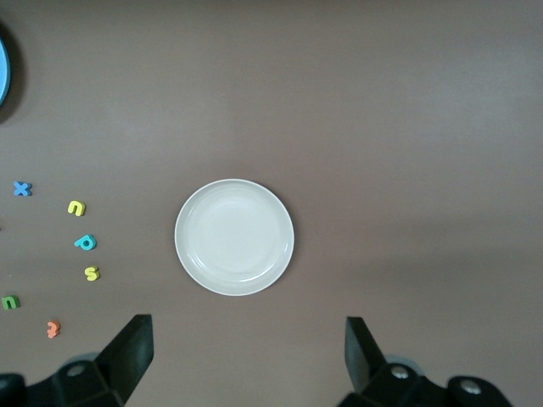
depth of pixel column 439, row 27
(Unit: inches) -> 20.1 inches
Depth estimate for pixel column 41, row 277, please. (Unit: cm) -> 59.6 centimeters
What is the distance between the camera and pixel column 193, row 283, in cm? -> 58.5 centimeters
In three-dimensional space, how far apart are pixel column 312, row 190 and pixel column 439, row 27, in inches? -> 12.8 inches
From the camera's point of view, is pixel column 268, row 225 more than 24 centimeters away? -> Yes
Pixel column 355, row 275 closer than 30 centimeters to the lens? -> No
